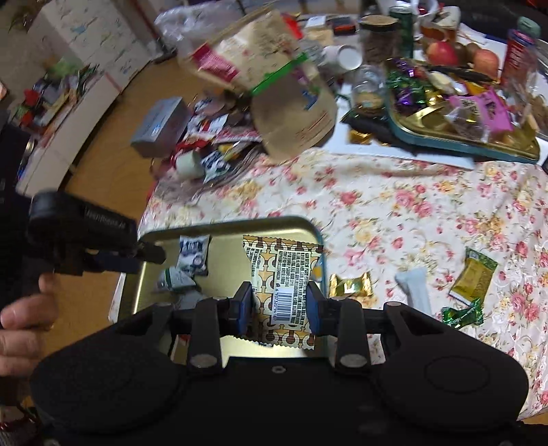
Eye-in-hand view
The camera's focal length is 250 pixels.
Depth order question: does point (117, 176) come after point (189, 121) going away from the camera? Yes.
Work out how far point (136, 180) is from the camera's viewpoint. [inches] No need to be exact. 39 in.
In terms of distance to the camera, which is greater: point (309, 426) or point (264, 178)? Point (264, 178).
